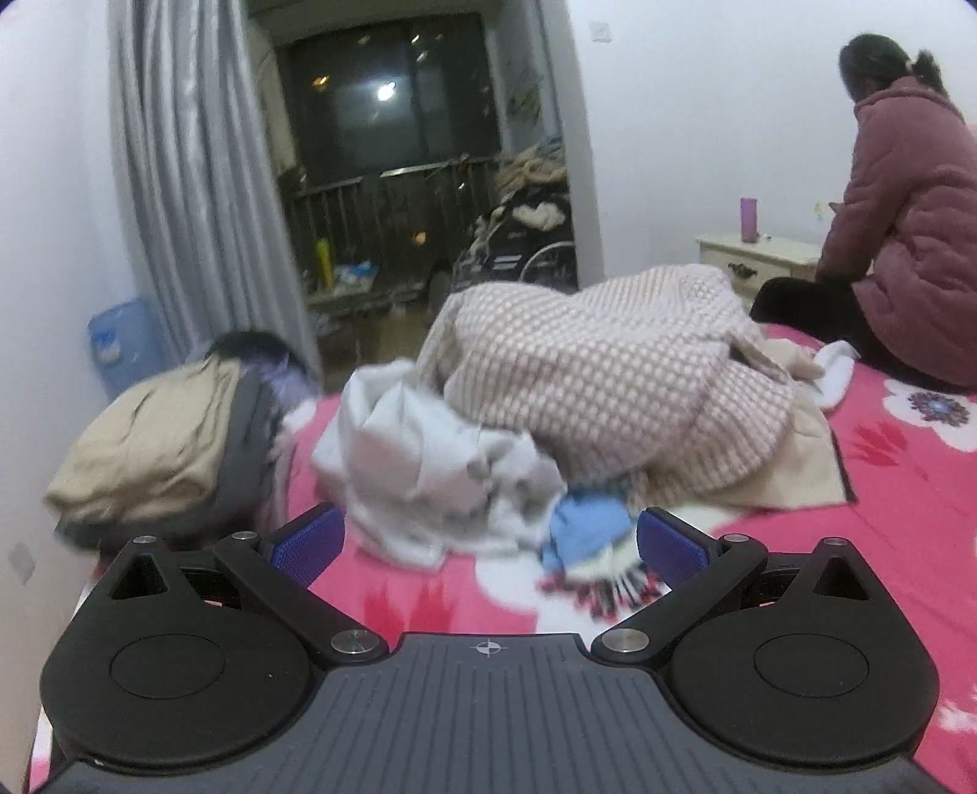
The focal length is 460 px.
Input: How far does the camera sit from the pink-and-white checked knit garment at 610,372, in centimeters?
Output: 37.0 centimeters.
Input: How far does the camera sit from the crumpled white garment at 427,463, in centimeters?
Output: 38.0 centimeters.
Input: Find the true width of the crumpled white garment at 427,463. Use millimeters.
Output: 212 millimeters.
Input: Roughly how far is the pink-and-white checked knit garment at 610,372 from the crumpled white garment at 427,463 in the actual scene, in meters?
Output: 0.171 meters.
